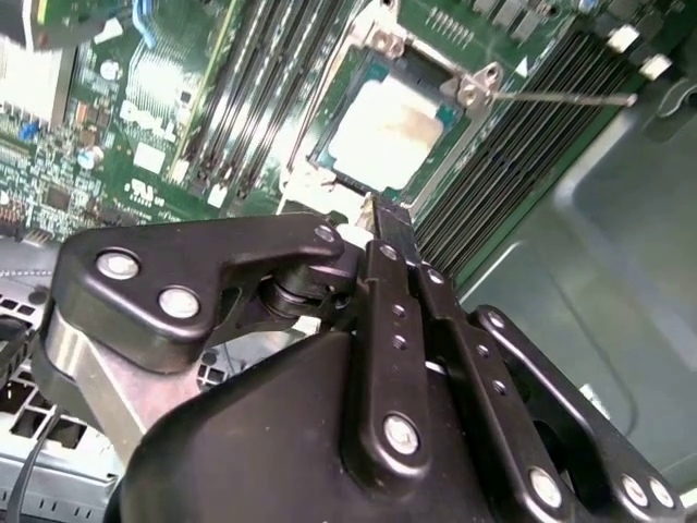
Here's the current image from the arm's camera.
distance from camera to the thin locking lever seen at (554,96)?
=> Around 0.195 m.
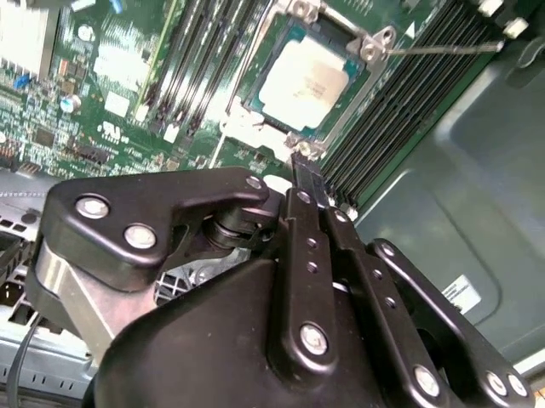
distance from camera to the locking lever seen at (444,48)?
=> Around 0.193 m.
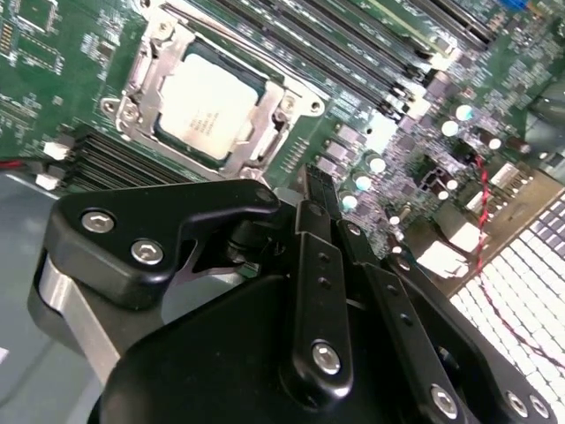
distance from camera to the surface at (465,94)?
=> Around 0.176 m.
